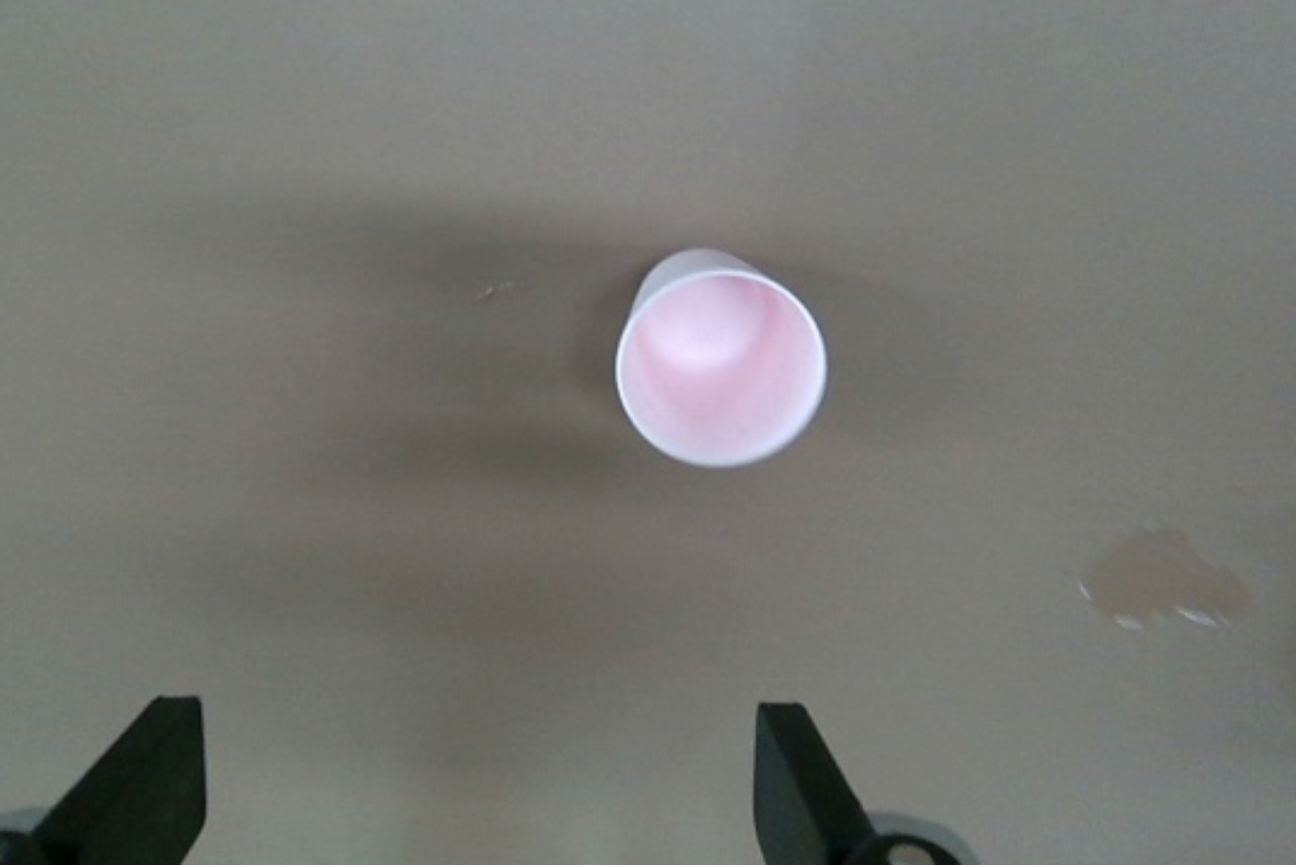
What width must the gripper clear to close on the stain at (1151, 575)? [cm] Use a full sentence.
The width across the stain at (1151, 575) works out to 4.7 cm.
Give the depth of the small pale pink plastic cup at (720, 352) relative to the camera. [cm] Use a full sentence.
Relative to the camera, the small pale pink plastic cup at (720, 352) sits at a depth of 41.7 cm.
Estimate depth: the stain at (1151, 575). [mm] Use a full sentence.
The stain at (1151, 575) has a depth from the camera of 463 mm.
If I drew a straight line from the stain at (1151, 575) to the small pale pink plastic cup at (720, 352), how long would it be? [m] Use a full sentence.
The real-world distance between the stain at (1151, 575) and the small pale pink plastic cup at (720, 352) is approximately 0.254 m.
